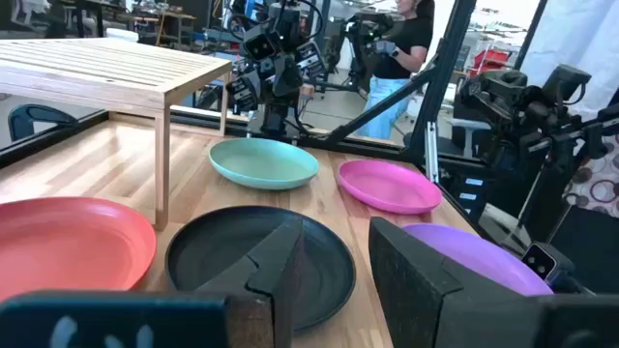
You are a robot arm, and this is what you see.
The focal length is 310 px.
Q: If this photo were rotated 180 degrees, which side would the round orange-red plate at pixel (78, 242) be on, right or left?
A: Right.
Q: Turning the image 90 degrees clockwise, in which half would the round orange-red plate at pixel (78, 242) land, top or bottom?
A: Top.
